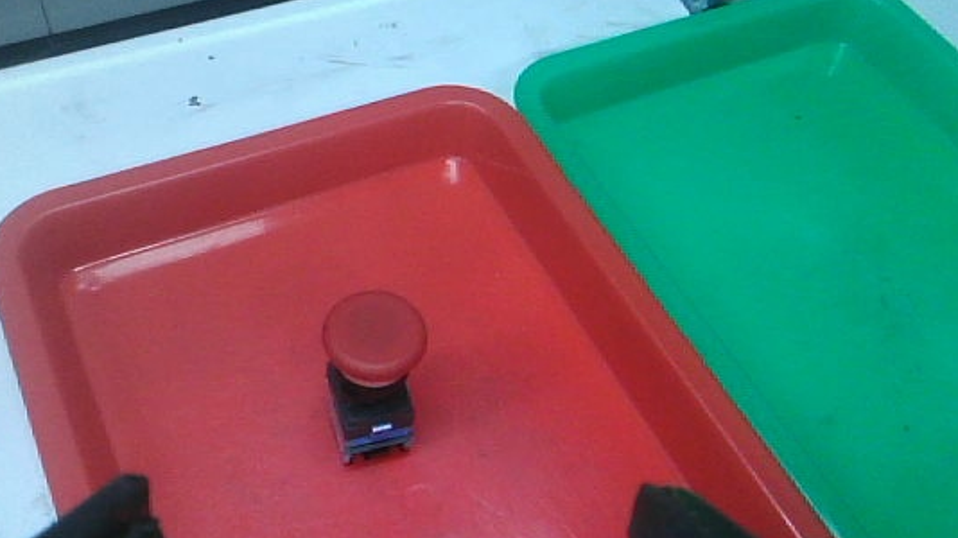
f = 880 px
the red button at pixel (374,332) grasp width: 1.4 inches
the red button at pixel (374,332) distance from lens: 12.4 inches
